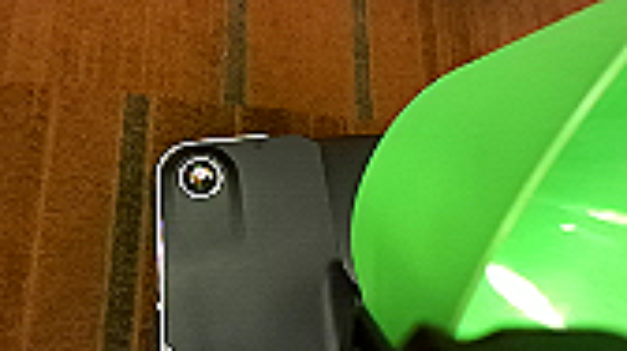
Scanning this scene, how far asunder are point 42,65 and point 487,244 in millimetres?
875

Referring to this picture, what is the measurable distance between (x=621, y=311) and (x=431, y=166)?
5.34 inches

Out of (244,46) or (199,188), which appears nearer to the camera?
(199,188)

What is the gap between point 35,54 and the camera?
0.682 meters

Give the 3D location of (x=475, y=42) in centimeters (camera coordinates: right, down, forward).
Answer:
(48.8, -39.9, 101.7)

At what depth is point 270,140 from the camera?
1.594 ft

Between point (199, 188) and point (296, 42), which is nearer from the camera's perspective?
point (199, 188)

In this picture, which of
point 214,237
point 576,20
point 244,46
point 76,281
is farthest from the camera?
point 244,46

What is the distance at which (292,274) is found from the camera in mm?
449

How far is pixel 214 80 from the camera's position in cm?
77.3

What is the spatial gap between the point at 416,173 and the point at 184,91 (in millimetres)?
742

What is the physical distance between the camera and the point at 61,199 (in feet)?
2.162

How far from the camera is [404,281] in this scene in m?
0.100

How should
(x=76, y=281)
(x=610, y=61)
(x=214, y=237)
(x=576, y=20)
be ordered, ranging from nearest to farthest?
(x=610, y=61) < (x=576, y=20) < (x=214, y=237) < (x=76, y=281)

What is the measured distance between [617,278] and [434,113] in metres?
0.130

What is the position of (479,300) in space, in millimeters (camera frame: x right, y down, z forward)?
(79, 60, 162)

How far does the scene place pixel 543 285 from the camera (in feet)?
0.532

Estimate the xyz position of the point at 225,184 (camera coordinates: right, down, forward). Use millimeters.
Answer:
(-116, 12, 451)

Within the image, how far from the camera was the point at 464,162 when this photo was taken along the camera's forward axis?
0.090 metres

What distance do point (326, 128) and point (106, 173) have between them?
1.607 feet

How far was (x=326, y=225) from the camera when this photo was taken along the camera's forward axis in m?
0.477

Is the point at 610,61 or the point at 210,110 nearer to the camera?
the point at 610,61

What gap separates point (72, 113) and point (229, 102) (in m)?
0.311
